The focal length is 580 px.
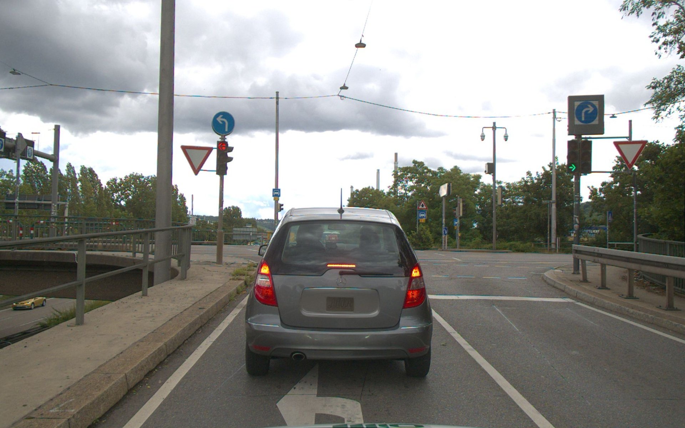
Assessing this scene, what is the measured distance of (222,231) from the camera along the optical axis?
40726 mm

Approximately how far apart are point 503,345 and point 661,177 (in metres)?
10.6

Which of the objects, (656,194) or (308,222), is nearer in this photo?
(308,222)

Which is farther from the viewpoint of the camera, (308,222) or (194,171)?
(194,171)

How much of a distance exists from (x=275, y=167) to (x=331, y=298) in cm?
4175

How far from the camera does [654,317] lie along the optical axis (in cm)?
875

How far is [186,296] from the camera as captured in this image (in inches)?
362

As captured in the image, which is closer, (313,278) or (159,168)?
(313,278)

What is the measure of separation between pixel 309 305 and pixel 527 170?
4998cm

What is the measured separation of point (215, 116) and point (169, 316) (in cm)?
884

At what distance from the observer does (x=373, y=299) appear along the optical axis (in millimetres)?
5007

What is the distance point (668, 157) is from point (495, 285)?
5.63 m

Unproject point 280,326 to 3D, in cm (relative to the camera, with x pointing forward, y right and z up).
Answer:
(499, -59, -96)

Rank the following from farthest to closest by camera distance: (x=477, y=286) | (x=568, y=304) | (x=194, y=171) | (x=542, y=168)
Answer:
(x=542, y=168)
(x=194, y=171)
(x=477, y=286)
(x=568, y=304)

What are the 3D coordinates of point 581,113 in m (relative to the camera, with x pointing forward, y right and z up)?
(15.44, 6.25, 2.47)

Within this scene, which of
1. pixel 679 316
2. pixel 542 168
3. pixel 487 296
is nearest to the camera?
pixel 679 316

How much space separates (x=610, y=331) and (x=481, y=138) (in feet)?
72.7

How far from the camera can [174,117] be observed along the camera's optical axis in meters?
11.7

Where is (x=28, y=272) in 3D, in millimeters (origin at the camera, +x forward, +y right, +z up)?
(17814, -9879, -1826)

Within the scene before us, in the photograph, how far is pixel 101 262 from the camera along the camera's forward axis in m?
16.1

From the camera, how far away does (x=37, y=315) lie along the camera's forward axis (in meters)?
52.3

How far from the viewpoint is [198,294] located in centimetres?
941

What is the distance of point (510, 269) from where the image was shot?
18221 mm
